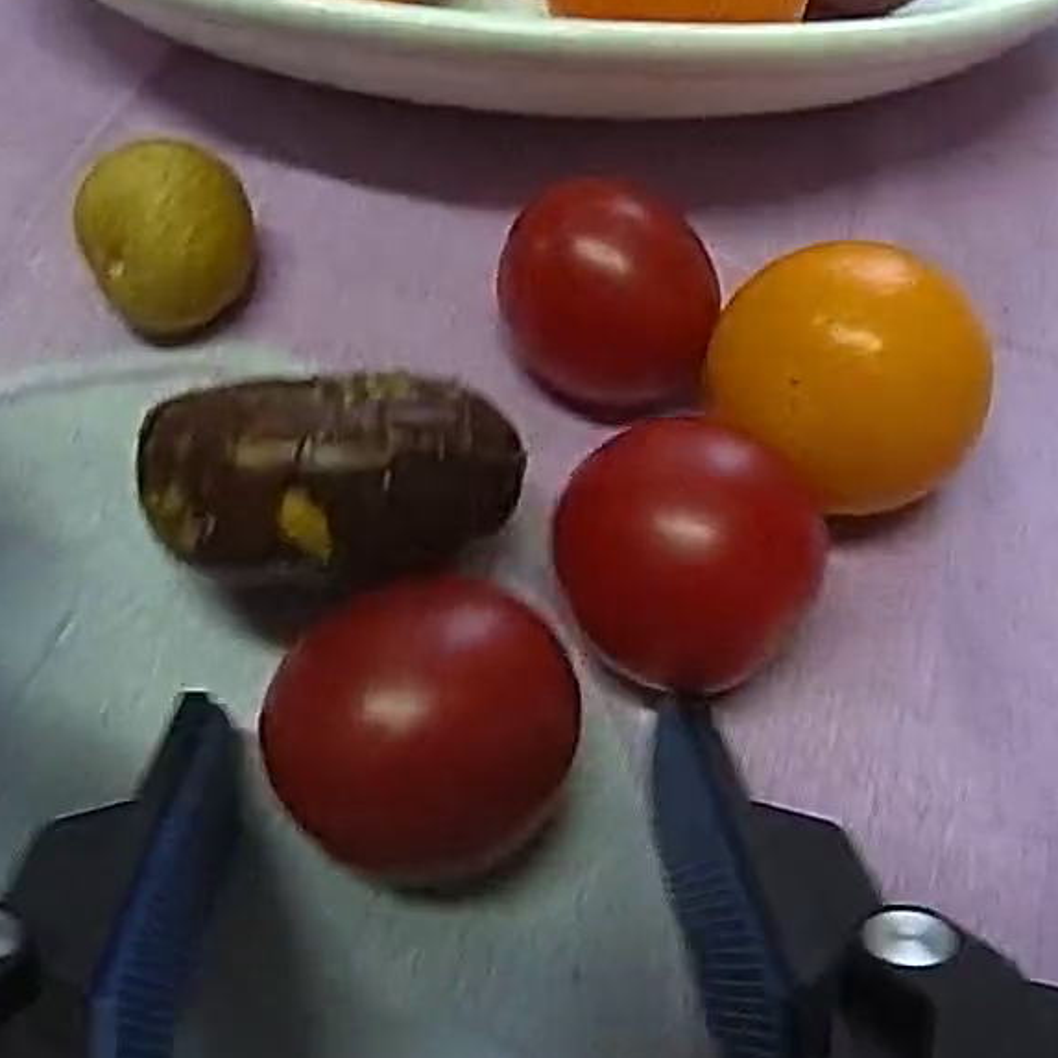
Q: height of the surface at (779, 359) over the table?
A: It's 1.0 inches up.
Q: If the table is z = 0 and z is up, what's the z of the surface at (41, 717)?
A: It's 0.0 inches up.
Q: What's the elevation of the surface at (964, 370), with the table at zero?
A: It's 1.0 inches up.
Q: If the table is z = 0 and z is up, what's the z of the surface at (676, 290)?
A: Its height is 0.7 inches.
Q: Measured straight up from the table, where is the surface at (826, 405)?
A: Its height is 0.9 inches.
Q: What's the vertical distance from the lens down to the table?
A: It's 4.9 inches up.
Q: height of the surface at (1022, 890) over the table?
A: Its height is 0.0 inches.
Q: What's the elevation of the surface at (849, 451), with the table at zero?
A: Its height is 0.8 inches.
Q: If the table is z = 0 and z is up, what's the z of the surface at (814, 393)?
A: Its height is 1.0 inches.
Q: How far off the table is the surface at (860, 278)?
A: It's 1.1 inches up.
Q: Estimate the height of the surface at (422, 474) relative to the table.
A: It's 1.3 inches up.
